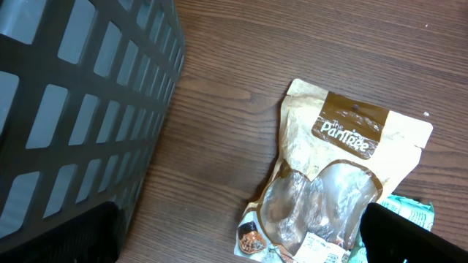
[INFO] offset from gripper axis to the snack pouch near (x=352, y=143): right by 129 mm, then down by 53 mm
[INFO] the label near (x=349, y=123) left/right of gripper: right
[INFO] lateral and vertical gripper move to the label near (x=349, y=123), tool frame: right by 128 mm, then down by 34 mm
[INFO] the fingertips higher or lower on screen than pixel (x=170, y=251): higher
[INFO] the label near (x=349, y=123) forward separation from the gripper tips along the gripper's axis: 169 mm
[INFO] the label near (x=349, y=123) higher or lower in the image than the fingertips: higher
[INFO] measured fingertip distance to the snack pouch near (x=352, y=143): 210 mm
